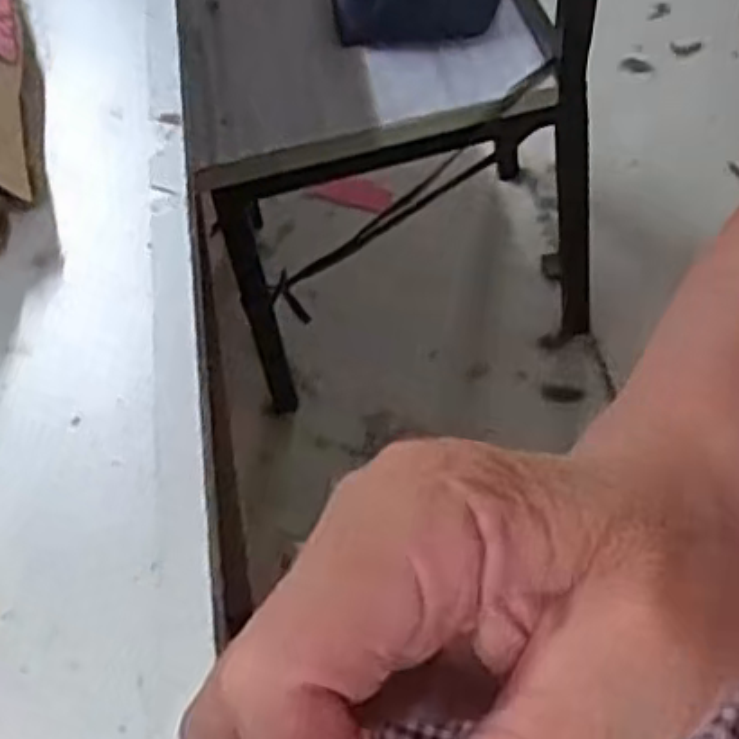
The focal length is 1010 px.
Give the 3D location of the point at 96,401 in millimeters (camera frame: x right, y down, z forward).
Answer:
(-114, 13, 428)

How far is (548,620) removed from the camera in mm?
174

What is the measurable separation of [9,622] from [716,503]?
0.266 m

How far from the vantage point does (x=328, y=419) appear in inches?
46.48

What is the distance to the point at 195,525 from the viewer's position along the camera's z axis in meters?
0.389

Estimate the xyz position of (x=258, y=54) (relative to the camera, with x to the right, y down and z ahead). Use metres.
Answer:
(-0.121, -0.343, 1.085)

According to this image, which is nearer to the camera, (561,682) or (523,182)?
(561,682)

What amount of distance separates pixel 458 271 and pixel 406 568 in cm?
117.0

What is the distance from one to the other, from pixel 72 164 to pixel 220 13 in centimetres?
63.0

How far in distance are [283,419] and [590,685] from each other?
1.090 meters

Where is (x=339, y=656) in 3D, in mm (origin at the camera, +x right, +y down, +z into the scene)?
(-4, 44, 159)

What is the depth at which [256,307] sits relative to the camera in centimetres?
115.9

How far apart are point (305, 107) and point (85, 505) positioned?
762 millimetres

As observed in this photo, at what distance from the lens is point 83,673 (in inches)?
14.15

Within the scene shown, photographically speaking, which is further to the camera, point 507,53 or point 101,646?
point 507,53

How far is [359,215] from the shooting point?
1.387 meters

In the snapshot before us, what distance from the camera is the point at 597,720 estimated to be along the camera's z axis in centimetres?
15.8

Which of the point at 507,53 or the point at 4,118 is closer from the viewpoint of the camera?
the point at 4,118

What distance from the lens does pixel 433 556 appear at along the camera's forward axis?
169mm

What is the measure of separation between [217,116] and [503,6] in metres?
0.303

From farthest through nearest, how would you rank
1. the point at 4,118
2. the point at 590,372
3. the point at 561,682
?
the point at 590,372 → the point at 4,118 → the point at 561,682

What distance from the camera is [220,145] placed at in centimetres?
96.5

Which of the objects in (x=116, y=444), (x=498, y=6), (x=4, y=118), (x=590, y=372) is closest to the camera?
(x=116, y=444)
